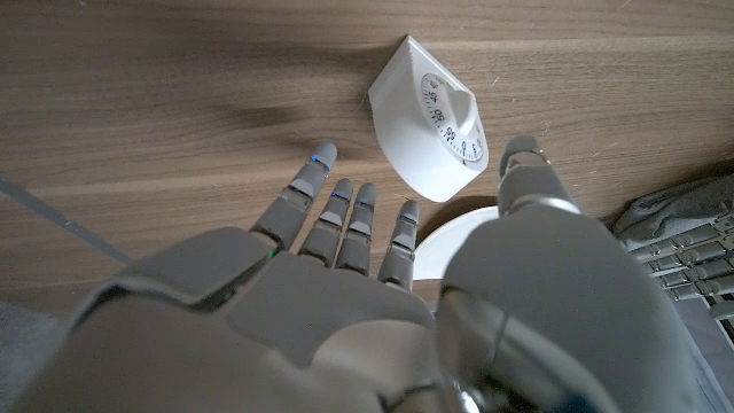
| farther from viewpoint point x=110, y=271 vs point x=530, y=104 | point x=110, y=271 |
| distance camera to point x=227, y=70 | 18.0 cm |
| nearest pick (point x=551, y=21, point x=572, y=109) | point x=551, y=21 |
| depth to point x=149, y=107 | 19.2 cm |
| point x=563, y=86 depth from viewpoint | 22.2 cm |
